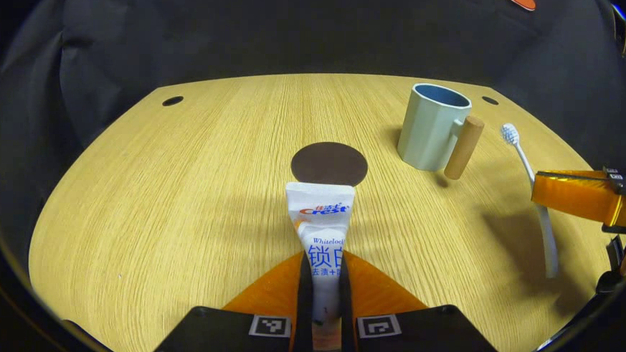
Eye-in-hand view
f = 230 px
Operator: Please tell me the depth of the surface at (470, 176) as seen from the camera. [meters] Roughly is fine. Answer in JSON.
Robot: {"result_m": 0.25}
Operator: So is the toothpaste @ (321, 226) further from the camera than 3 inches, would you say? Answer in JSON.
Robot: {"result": true}
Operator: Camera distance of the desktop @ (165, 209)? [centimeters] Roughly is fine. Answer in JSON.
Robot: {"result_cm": 21}
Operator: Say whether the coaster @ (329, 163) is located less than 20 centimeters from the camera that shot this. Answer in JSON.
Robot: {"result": false}
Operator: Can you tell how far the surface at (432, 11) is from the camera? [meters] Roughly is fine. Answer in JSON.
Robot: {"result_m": 0.34}
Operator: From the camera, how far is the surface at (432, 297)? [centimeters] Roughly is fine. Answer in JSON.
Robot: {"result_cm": 15}
